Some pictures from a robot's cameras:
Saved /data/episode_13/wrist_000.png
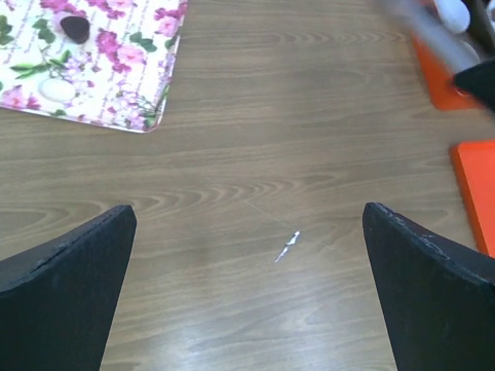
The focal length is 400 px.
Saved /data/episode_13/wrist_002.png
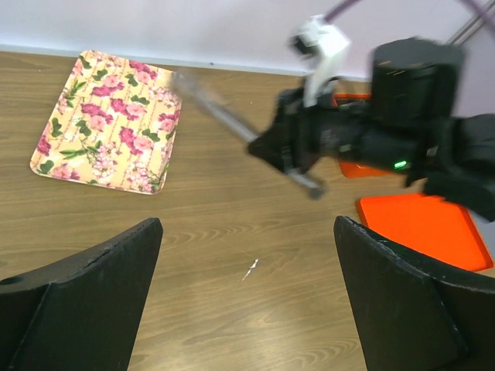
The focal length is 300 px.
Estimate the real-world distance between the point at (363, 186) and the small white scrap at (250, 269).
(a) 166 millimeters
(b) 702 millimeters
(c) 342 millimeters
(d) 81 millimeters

c

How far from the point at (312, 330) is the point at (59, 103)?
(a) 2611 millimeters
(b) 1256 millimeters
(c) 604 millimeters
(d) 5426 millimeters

c

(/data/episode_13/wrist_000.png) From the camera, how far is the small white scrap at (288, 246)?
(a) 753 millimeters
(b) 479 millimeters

b

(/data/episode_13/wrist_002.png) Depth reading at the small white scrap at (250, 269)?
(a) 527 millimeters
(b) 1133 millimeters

a

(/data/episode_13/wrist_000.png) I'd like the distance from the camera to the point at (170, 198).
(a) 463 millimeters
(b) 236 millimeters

a

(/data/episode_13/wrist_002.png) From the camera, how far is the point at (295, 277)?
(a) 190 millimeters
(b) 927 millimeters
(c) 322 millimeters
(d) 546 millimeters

d

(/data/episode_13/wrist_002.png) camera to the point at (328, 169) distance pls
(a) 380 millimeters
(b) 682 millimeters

b

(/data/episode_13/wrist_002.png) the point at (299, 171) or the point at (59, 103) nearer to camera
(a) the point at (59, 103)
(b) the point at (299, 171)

b

